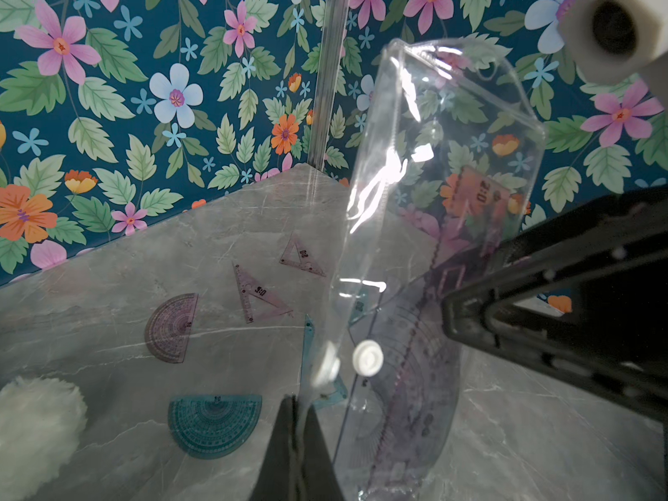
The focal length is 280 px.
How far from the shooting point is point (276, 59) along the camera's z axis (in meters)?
0.541

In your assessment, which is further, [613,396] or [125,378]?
[125,378]

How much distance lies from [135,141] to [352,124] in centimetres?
46.5

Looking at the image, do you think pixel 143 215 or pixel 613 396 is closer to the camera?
pixel 613 396

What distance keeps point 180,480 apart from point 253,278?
9.76 inches

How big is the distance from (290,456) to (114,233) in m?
0.540

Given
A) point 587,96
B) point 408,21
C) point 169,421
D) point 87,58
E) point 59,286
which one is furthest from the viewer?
point 408,21

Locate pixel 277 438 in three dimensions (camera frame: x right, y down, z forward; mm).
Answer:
(-15, 47, 72)

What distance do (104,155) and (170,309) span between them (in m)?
0.245

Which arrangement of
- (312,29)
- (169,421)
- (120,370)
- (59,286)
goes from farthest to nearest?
(312,29) → (59,286) → (120,370) → (169,421)

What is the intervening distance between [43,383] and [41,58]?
0.352 metres

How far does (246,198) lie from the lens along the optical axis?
580 mm

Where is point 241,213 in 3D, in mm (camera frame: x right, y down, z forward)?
(-188, -69, 543)

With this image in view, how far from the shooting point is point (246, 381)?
1.060ft

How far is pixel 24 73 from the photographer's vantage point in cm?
28.7

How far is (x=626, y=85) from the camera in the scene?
0.422 metres

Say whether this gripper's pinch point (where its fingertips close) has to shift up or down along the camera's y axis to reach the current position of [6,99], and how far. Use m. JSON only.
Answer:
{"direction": "up", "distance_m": 0.218}

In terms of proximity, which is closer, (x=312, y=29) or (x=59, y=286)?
(x=59, y=286)

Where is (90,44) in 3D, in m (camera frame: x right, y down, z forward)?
(-0.310, -0.246, 0.322)

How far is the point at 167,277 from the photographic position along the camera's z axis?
402mm

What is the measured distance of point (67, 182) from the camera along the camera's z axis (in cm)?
36.4

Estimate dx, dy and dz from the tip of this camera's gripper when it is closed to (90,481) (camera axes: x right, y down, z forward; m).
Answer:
(-0.212, 0.148, 0.136)

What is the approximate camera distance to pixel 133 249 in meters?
0.425

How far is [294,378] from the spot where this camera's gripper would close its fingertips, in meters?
0.265

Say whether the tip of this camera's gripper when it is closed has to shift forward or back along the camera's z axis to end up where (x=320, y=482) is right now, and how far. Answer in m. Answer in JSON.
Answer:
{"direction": "back", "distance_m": 0.033}

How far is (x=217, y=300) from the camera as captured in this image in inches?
15.46

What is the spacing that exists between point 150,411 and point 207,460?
82 millimetres
